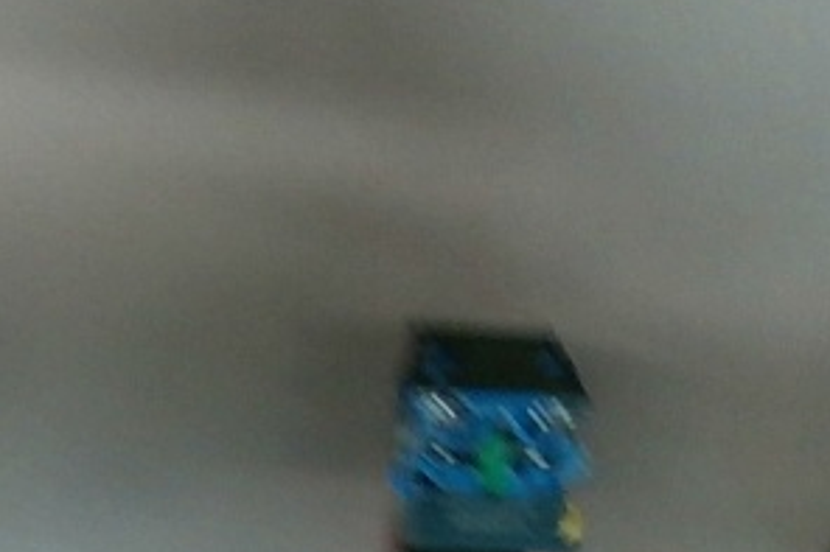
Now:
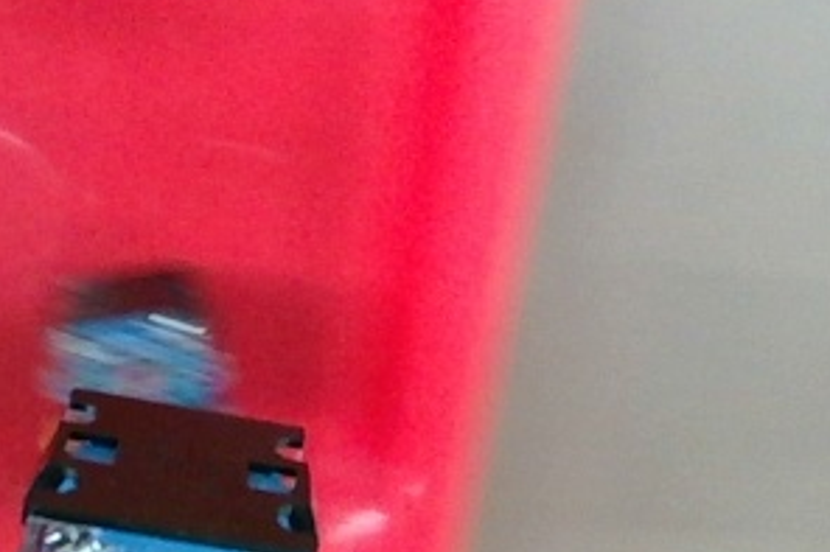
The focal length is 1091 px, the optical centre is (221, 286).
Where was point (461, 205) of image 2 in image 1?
out of view
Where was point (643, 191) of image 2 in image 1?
out of view
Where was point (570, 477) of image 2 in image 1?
out of view
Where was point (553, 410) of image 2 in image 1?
out of view
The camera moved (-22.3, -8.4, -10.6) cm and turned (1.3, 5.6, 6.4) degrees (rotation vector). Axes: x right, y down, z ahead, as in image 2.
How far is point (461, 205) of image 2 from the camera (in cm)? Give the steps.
Same point in image 1: out of view, so can't triangulate
Depth ≈ 26.4 cm
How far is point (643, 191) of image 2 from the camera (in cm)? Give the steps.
Same point in image 1: out of view, so can't triangulate
Depth ≈ 27.9 cm
